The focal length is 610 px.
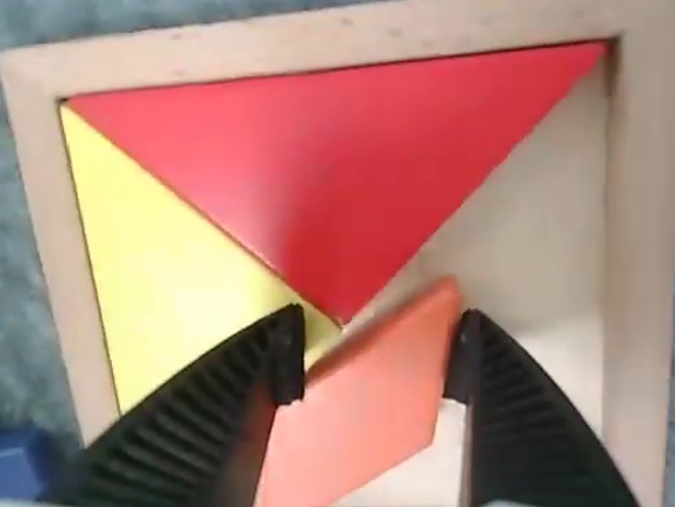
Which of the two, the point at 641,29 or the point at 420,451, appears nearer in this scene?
the point at 641,29

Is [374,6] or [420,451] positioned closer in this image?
[374,6]

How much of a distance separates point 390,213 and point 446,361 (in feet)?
0.107

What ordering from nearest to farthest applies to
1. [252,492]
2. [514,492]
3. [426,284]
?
[514,492]
[252,492]
[426,284]

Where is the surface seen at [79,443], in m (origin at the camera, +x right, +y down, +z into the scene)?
(-0.061, 0.045, 0.149)

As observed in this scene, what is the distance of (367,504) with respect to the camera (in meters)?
0.142

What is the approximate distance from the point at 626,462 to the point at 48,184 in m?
0.129

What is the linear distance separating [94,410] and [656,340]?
0.118 metres

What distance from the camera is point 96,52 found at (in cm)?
11.4

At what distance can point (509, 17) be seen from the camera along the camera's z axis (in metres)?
0.100

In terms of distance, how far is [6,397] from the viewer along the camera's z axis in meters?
0.146

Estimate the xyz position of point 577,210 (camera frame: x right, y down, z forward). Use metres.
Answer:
(0.045, -0.008, 0.114)

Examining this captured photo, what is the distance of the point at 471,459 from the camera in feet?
0.289

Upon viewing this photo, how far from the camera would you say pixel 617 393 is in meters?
0.121

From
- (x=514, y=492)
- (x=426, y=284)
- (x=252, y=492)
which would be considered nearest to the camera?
(x=514, y=492)

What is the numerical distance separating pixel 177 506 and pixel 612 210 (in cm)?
8.6

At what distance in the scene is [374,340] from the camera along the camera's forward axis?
12.4 centimetres

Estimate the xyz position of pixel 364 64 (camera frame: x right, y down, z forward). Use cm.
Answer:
(0.5, -3.3, 10.8)

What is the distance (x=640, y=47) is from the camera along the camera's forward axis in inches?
3.92

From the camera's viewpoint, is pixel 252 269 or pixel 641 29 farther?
pixel 252 269

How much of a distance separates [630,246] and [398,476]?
70 mm

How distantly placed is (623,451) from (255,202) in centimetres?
8.9

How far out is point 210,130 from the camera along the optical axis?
116 millimetres
